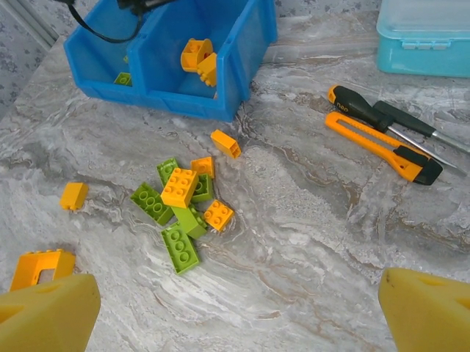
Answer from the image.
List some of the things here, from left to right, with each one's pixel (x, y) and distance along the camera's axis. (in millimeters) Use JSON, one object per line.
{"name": "orange toy brick", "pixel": [30, 265], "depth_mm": 398}
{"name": "orange toy brick", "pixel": [74, 194], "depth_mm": 446}
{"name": "green toy brick", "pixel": [123, 78], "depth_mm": 529}
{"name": "blue plastic bin", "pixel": [146, 70], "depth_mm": 435}
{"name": "green toy brick", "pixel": [148, 199], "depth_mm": 399}
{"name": "green toy brick", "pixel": [165, 169], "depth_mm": 427}
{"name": "orange toy brick", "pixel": [180, 188], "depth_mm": 361}
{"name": "green toy brick", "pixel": [183, 254], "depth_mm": 363}
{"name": "green toy brick", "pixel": [190, 221], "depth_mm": 356}
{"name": "orange toy brick", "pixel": [195, 51], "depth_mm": 487}
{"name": "green toy brick", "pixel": [203, 191], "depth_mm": 392}
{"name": "orange toy brick", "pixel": [205, 165], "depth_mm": 412}
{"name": "orange toy brick", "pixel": [206, 69], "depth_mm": 471}
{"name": "orange toy brick", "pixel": [218, 215], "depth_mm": 374}
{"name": "orange toy brick", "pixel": [223, 142], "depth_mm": 399}
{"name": "black screwdriver", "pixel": [349, 101], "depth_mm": 384}
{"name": "orange utility knife", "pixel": [413, 165], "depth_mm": 336}
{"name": "blue plastic bin", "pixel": [417, 37], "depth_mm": 348}

